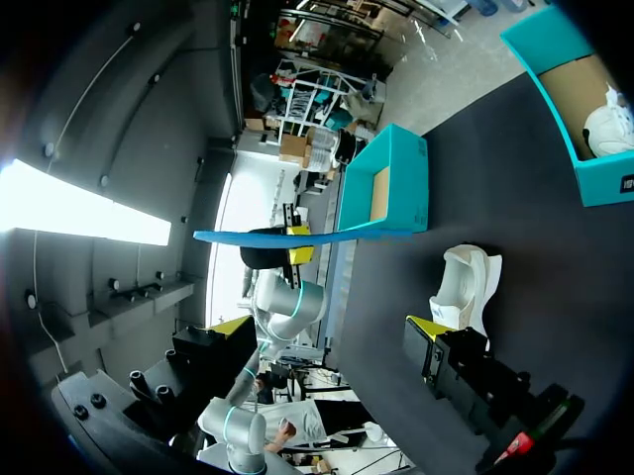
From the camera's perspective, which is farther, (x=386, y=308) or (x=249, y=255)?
(x=386, y=308)

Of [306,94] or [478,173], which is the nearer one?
[478,173]

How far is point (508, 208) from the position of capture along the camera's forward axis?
0.945 ft

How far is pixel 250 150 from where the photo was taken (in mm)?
4602

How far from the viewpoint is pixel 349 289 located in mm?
982

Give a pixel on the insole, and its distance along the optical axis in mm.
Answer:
[298,237], 203 mm

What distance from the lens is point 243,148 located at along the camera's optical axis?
14.961 feet

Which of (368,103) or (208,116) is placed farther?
(208,116)

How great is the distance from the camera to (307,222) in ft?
8.02

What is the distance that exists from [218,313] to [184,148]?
12.543 ft

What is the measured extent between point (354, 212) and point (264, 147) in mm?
4810

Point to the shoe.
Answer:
(466, 287)

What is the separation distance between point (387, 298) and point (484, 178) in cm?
47.2

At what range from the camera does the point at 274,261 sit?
1.090ft

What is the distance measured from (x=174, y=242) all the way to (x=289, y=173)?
3.21 m

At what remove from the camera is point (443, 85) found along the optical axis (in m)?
1.36

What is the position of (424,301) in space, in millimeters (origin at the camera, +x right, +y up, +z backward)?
(244, -150, -491)

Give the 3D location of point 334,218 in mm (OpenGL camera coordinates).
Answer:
(23, 178, -1440)

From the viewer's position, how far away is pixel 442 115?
1425mm
